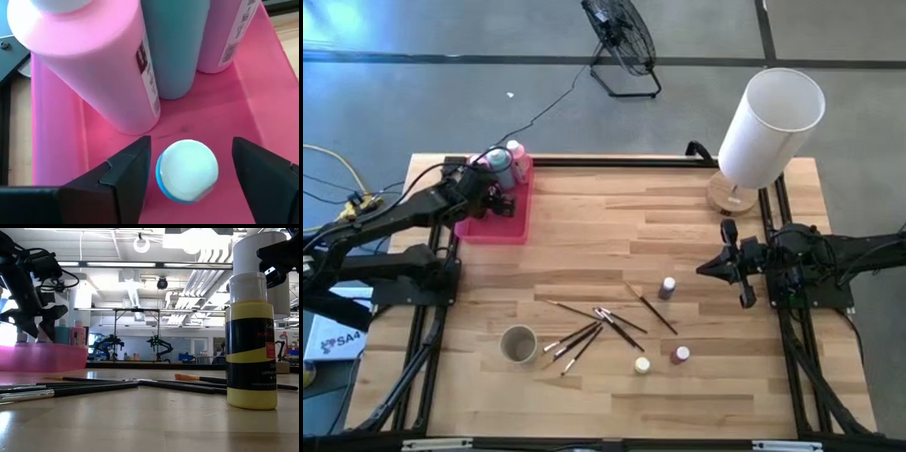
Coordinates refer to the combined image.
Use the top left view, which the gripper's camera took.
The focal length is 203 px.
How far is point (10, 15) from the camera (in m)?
0.072
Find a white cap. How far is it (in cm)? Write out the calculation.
Location: (187, 169)
Endpoints: (164, 193), (209, 149)
Size in pixels = √((209 − 164)² + (193 − 149)²) = 63 px
True size ≈ 2.7 cm
Depth = focal length × true size / size in pixels = 203 × 2.7 / 63 = 8.7 cm
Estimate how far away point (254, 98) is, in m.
0.201
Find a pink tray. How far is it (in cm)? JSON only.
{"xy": [266, 93], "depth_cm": 18.1}
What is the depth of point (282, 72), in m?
0.149
